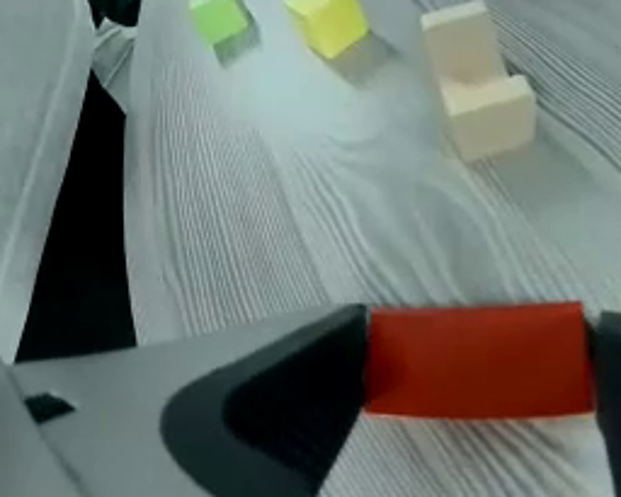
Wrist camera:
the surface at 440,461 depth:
10.6 cm
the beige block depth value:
10.7 cm
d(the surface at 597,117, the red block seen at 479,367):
10.5 cm
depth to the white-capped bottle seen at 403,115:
No white-capped bottle in view
